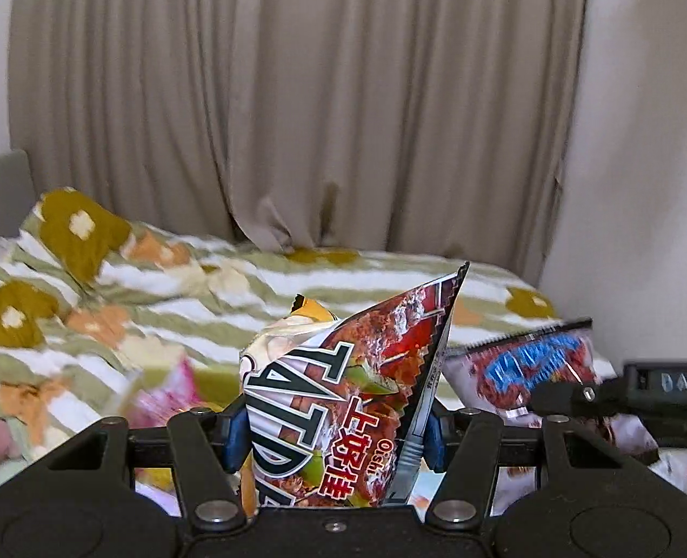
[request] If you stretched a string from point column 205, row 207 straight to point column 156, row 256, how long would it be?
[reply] 0.35 m
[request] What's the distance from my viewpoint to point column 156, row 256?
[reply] 1.12 m
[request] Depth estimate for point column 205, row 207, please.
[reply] 1.41 m
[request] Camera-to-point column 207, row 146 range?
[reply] 1.29 m
